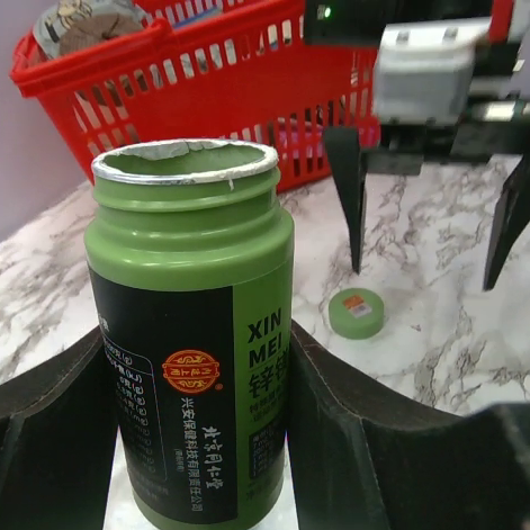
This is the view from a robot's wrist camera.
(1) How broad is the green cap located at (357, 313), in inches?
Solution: 1.9 inches.
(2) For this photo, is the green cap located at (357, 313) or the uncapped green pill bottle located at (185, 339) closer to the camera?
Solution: The uncapped green pill bottle.
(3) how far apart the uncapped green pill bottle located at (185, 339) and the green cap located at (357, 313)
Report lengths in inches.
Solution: 13.1 inches.
